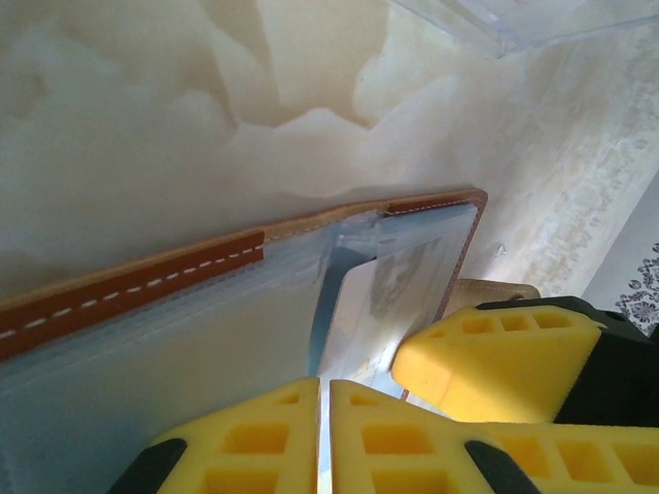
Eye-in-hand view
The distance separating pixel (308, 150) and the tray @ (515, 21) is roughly 7.3 cm.
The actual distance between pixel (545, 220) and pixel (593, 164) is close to 5.6 cm.
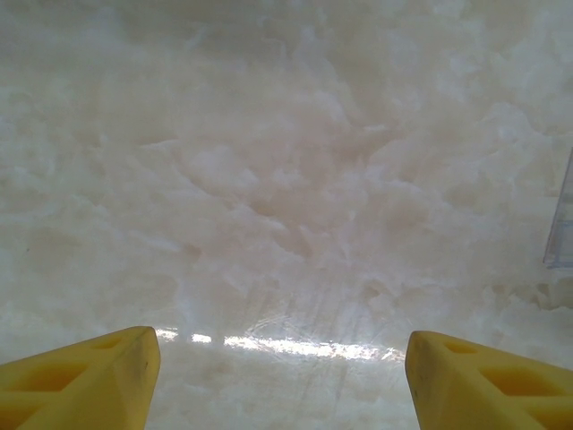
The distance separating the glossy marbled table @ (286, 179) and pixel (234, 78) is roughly 6.6 cm.
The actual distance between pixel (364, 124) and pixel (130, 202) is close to 15.0 cm.
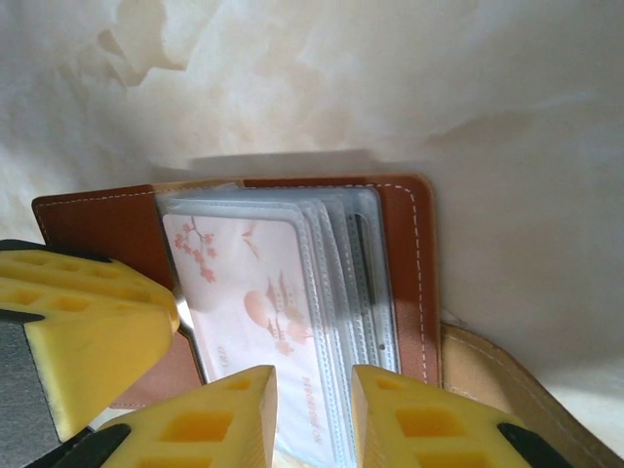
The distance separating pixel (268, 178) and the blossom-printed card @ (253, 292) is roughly 3.4 cm.
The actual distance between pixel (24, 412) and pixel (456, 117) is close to 12.9 cm.
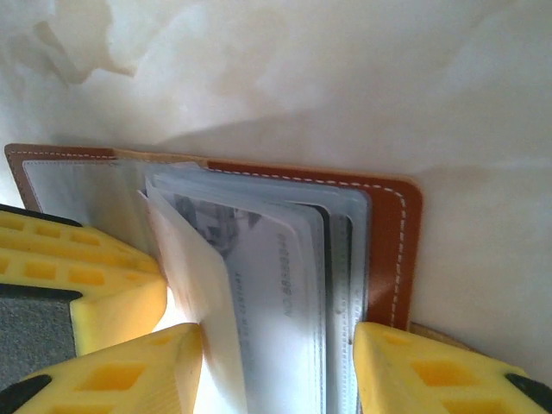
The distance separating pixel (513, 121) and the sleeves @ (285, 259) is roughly 5.5 cm.
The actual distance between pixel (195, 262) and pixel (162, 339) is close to 2.4 cm.
